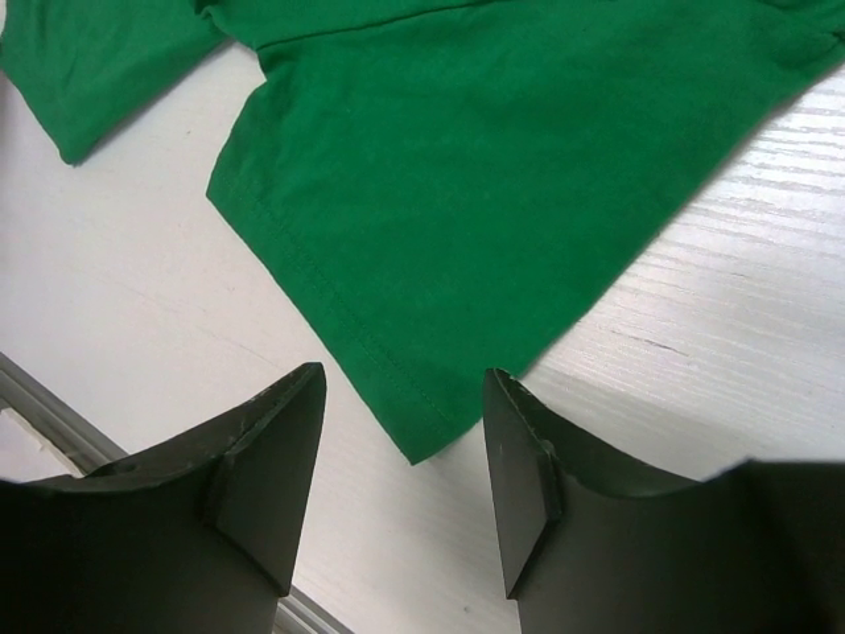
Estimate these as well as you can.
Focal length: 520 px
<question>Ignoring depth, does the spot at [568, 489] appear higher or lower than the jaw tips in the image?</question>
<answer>lower</answer>
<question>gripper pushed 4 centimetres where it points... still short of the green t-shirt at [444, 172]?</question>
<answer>yes</answer>
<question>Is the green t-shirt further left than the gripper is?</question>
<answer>no</answer>
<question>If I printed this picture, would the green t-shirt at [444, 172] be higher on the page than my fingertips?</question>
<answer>yes</answer>
